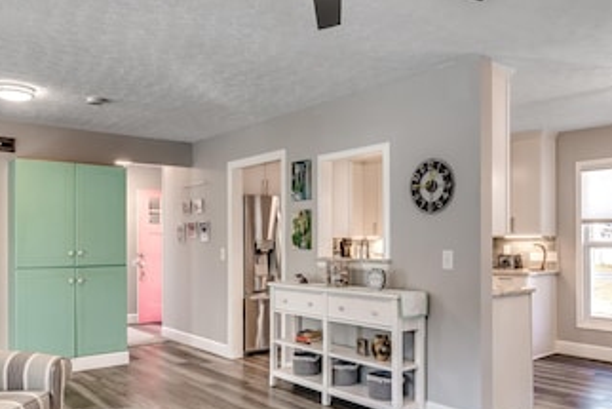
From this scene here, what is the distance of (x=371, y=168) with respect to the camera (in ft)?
17.5

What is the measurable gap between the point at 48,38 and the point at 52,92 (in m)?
1.31

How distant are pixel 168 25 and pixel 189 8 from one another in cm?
30

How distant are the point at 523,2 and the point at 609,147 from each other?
3.69 m

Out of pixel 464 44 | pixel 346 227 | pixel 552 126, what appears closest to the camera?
pixel 464 44

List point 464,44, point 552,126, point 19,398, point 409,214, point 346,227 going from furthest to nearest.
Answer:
point 552,126, point 346,227, point 409,214, point 464,44, point 19,398

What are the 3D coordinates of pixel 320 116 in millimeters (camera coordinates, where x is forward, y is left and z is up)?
(4965, -141, 785)

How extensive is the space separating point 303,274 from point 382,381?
1.46 metres

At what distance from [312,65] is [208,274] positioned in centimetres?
335

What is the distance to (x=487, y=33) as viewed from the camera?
3277 mm

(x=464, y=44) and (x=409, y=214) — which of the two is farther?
(x=409, y=214)

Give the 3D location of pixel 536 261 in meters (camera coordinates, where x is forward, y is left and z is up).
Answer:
(6.28, -2.75, -0.69)

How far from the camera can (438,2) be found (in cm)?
286

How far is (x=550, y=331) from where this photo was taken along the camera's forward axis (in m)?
6.05

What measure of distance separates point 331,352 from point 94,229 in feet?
9.90

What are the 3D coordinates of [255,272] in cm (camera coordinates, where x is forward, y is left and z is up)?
(616, 56, -80)

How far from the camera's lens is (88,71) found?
4.04m

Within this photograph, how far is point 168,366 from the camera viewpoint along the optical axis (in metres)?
5.63

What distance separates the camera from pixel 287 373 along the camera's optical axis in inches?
186

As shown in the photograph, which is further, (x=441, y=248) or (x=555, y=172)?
(x=555, y=172)

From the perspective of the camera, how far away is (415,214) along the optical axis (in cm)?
404

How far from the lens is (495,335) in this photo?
368 cm

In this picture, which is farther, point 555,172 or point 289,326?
point 555,172
